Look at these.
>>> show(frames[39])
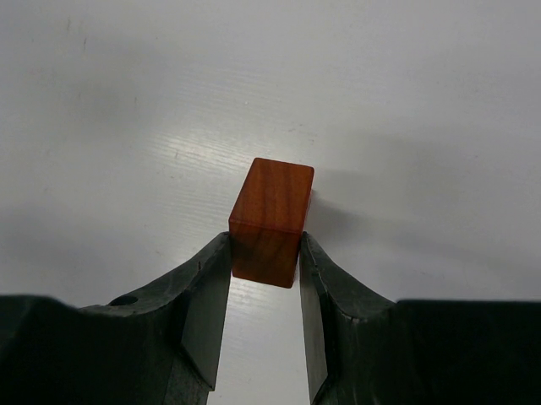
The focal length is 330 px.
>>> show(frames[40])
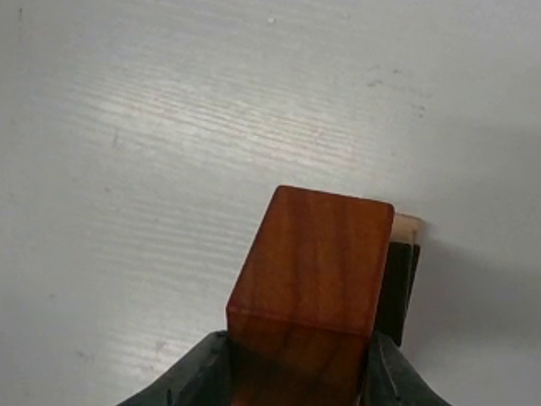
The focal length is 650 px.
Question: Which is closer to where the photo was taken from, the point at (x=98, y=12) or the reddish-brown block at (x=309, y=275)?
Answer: reddish-brown block at (x=309, y=275)

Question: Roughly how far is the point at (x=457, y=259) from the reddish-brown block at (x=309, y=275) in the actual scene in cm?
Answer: 14.1

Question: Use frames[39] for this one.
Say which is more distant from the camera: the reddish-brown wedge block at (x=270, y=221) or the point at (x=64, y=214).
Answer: point at (x=64, y=214)

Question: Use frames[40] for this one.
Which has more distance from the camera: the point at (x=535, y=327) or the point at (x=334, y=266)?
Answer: point at (x=535, y=327)

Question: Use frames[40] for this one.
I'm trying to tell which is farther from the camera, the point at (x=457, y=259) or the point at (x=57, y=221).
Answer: point at (x=57, y=221)

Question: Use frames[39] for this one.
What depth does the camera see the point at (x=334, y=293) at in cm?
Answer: 8.1

